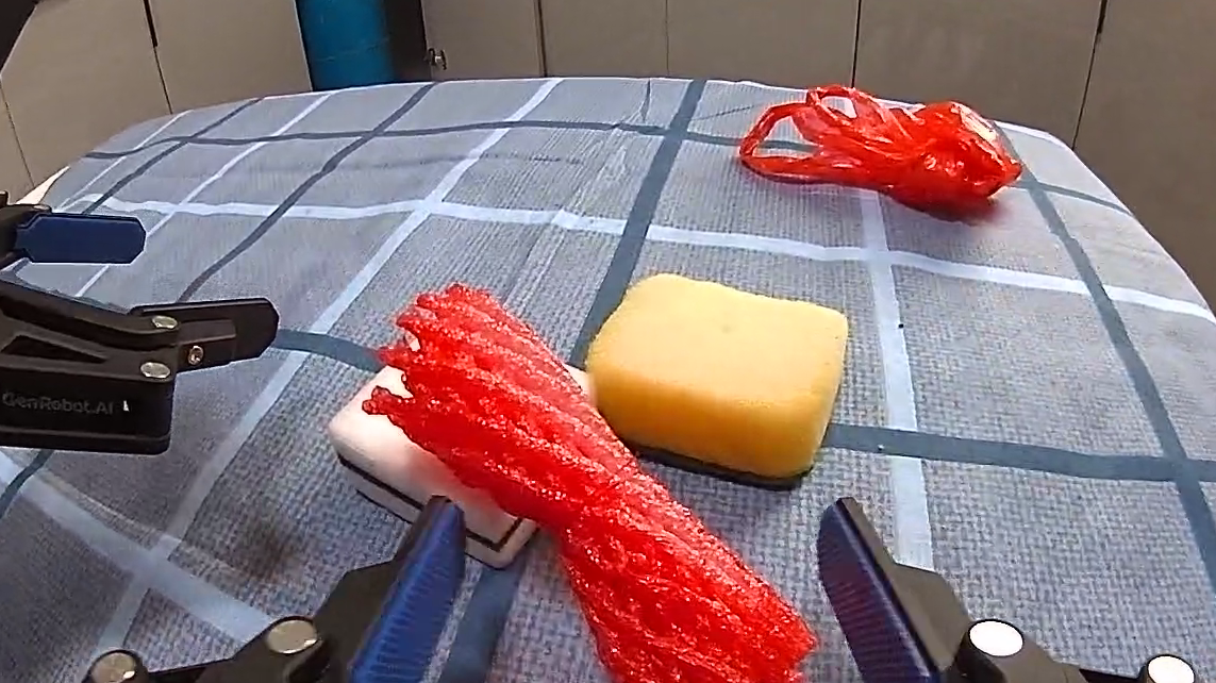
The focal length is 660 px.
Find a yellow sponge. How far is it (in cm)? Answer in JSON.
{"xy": [720, 378], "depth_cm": 16.9}
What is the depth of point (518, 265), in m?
0.265
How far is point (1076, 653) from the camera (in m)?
0.124
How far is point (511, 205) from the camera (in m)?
0.303
